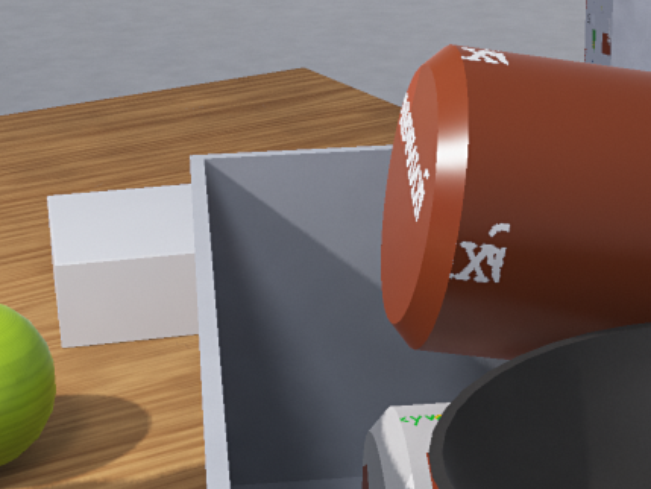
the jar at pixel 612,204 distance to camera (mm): 384
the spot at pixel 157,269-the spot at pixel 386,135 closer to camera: spot at pixel 157,269
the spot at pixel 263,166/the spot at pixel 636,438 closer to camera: spot at pixel 636,438
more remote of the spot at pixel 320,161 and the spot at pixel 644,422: spot at pixel 320,161
